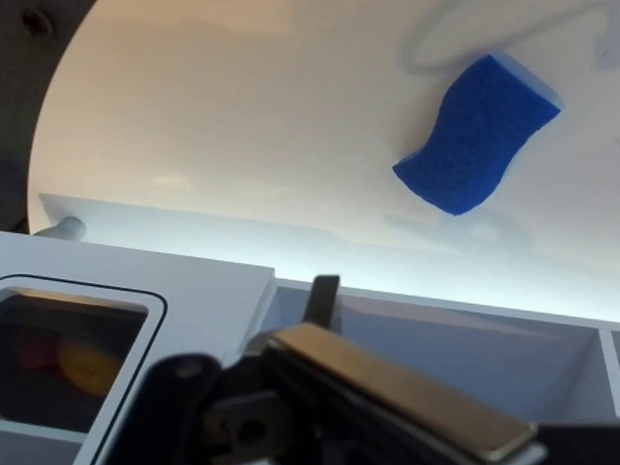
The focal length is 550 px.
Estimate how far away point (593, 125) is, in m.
0.39
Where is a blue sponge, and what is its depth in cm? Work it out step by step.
Location: (478, 136)
Opposite edges: (422, 198), (529, 71)
Apparent size = √((529 − 422)² + (198 − 71)²) = 166 px
Real size ≈ 12.1 cm
Distance from the camera = focal length × real size / apparent size = 550 × 12.1 / 166 = 40.1 cm
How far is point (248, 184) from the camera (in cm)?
46.2
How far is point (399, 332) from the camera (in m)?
0.42
